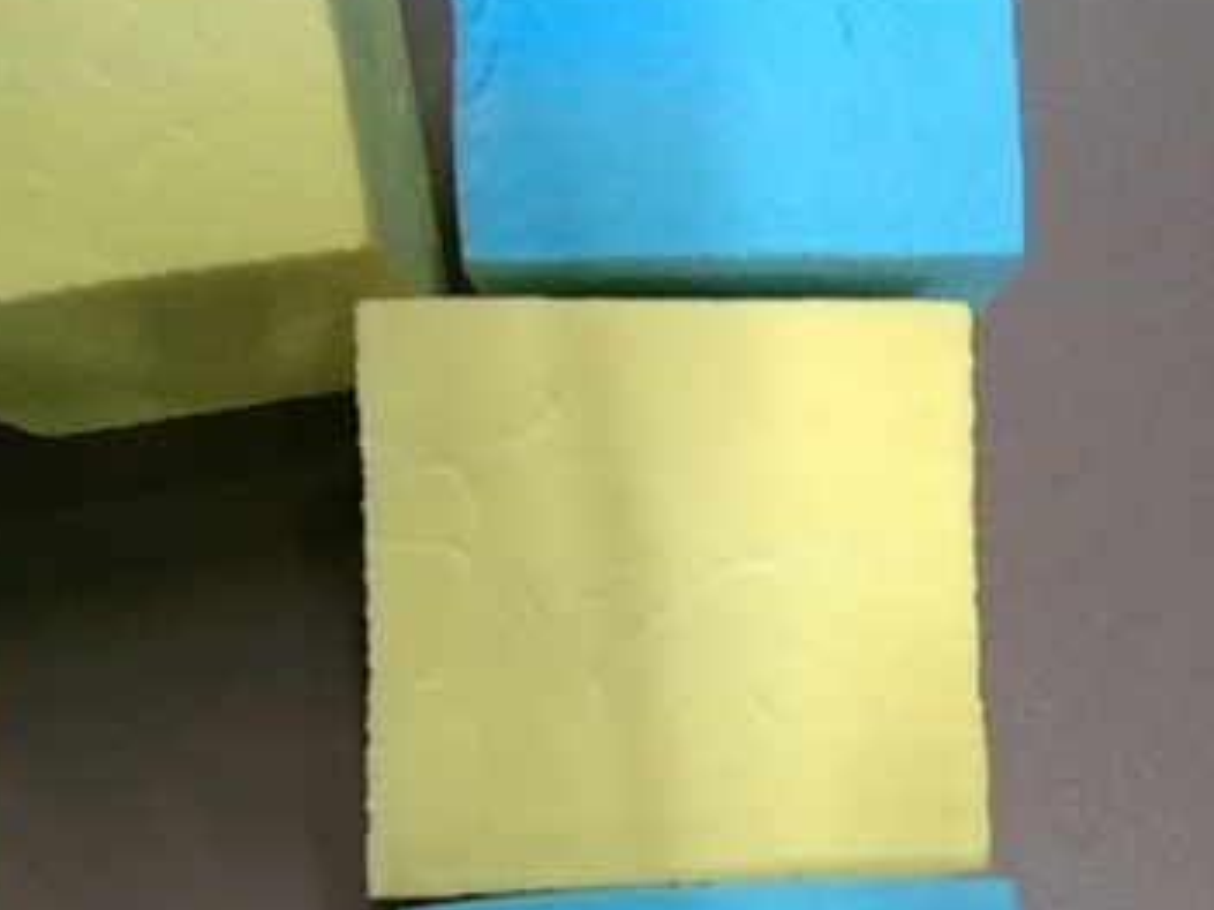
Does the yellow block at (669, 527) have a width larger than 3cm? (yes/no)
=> yes
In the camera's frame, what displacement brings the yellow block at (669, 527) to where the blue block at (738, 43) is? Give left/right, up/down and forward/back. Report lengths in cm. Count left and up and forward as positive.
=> [-0.7, 5.1, 0.4]
